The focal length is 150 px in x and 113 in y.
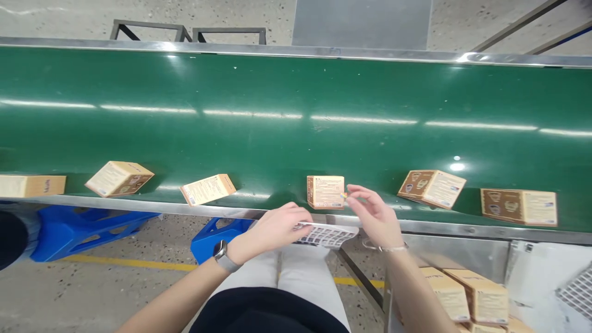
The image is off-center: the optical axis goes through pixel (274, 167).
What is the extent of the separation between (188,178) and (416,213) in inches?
26.60

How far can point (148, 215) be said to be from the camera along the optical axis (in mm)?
1225

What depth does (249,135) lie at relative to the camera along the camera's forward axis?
42.8 cm

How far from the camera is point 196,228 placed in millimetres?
1196

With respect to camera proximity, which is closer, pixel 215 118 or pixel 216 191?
pixel 216 191

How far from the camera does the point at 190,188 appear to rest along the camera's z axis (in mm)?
356

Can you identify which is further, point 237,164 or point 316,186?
point 237,164

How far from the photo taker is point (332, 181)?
0.34m

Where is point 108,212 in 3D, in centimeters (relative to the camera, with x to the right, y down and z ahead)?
(-141.8, 51.3, 124.2)

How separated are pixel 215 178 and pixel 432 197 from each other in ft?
1.71

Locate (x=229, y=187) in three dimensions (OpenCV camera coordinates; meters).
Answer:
(-0.114, 0.070, 0.381)

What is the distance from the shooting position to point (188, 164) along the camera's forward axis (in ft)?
1.43

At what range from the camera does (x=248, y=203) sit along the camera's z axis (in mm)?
421

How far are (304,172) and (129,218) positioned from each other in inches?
61.64

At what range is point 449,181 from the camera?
1.131ft

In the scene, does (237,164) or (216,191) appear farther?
(237,164)

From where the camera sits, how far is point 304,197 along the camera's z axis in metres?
0.42

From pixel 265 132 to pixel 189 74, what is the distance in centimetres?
34.1

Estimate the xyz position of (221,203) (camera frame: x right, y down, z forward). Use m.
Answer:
(-0.150, 0.140, 0.424)

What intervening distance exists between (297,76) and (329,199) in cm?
46.6

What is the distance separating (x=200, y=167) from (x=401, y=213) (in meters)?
0.61
